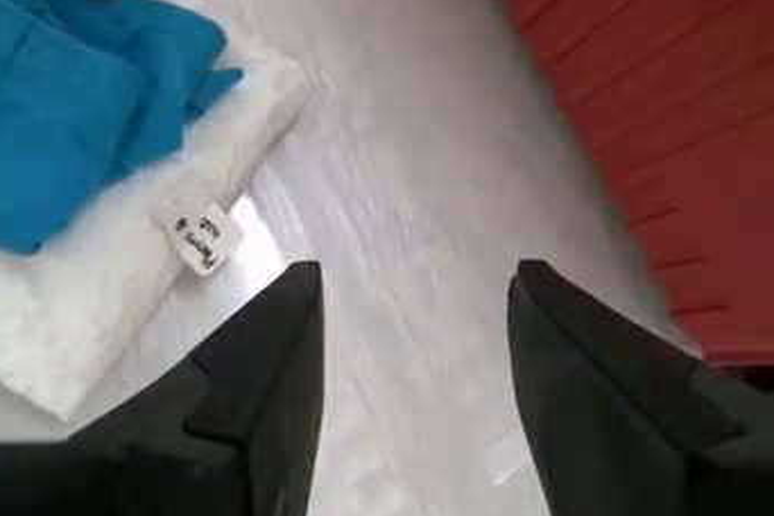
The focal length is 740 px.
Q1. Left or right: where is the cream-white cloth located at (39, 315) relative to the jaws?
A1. Left for the cream-white cloth located at (39, 315).

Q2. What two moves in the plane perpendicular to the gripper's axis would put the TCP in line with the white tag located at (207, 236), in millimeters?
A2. To center the white tag located at (207, 236) on the tool axis, the gripper moves 91 millimeters left and 134 millimeters down.

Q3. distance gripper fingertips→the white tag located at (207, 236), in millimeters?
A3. Around 343 millimeters, I'd say.

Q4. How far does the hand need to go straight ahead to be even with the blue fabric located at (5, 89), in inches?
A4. 10.8 inches.

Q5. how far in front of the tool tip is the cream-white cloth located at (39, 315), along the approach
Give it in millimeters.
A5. 252 millimeters more.

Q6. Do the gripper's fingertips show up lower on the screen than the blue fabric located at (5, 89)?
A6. Yes.

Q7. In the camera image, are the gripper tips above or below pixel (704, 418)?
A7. In the camera image, the gripper tips are above pixel (704, 418).

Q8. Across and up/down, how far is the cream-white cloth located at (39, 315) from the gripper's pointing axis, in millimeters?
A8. The in-plane displacement from the gripper axis to the cream-white cloth located at (39, 315) amounts to 176 millimeters left and 158 millimeters down.

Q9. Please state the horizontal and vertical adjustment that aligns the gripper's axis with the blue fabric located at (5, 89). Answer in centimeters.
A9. Aligning the claw with the blue fabric located at (5, 89) in gripper coordinates takes 18.6 centimeters left and 3.7 centimeters down.

